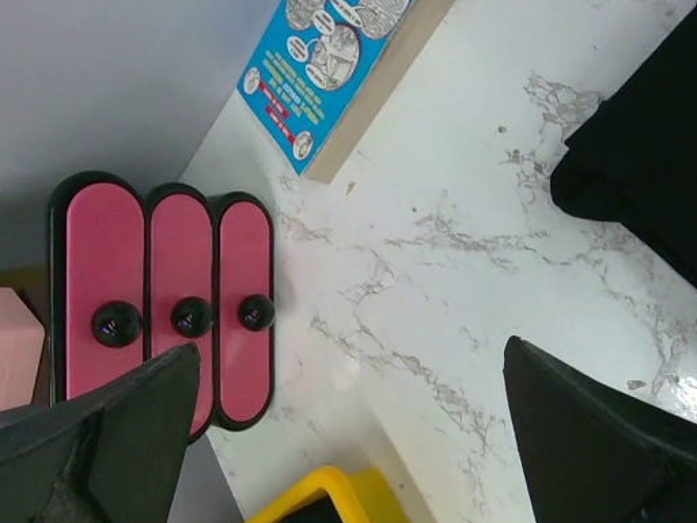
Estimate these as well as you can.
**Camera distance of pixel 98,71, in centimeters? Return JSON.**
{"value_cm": 42.2}

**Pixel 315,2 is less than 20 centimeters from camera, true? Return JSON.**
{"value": false}

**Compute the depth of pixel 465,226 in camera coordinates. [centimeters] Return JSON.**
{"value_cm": 35.1}

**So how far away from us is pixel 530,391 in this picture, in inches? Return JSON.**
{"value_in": 4.8}

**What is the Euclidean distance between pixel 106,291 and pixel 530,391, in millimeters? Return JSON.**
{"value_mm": 296}

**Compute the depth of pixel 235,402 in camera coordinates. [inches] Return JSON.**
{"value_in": 16.8}

